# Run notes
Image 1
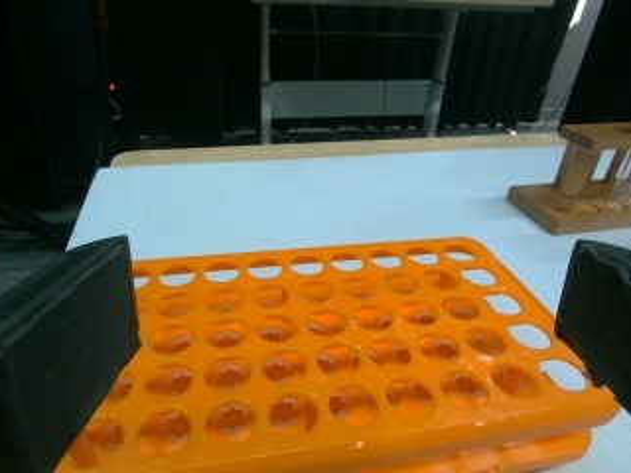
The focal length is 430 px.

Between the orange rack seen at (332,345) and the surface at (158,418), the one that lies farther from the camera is the orange rack seen at (332,345).
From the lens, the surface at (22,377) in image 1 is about 5.6 centimeters away.
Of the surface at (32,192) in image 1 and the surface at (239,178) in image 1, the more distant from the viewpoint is the surface at (32,192) in image 1.
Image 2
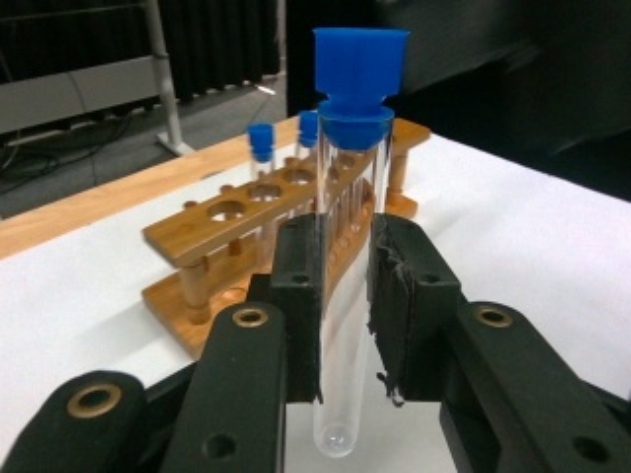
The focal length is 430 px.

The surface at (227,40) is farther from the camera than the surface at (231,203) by 208.6 centimeters.
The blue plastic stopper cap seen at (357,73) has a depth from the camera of 5.6 centimeters.
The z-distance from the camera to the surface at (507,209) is 41.6 centimeters.
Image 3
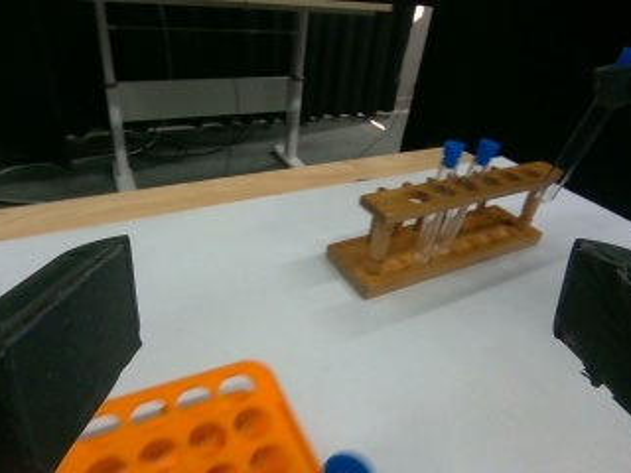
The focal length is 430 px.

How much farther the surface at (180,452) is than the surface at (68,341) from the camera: 13.1 centimeters.
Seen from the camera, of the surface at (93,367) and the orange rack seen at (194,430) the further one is the orange rack seen at (194,430).
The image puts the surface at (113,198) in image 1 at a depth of 38.3 centimeters.
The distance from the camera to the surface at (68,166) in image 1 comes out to 134.8 centimeters.
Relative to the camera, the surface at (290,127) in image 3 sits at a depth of 195.6 centimeters.
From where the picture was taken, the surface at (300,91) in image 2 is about 151.1 centimeters away.
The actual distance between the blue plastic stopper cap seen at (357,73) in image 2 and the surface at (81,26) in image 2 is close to 214.3 centimeters.
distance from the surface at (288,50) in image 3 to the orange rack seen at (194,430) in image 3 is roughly 229.1 centimeters
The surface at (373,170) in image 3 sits 64.6 centimeters from the camera.
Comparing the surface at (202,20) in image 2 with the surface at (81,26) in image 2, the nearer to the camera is the surface at (81,26) in image 2.
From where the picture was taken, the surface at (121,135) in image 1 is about 171.5 centimeters away.
